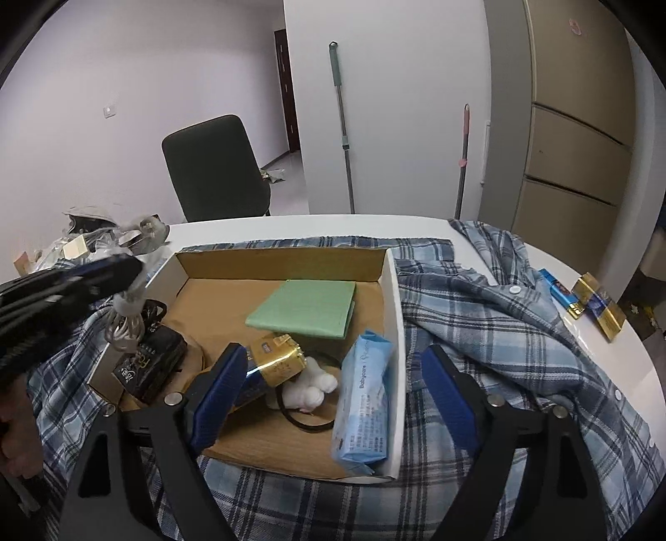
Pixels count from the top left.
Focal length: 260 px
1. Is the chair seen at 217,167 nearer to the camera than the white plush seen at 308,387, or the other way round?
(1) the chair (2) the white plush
2
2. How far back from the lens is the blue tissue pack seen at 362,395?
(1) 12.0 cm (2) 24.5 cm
1
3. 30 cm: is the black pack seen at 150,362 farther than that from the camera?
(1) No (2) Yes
1
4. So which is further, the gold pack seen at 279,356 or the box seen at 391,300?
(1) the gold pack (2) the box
2
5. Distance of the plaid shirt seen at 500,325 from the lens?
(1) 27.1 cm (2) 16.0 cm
2
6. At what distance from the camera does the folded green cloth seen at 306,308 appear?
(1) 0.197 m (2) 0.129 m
1
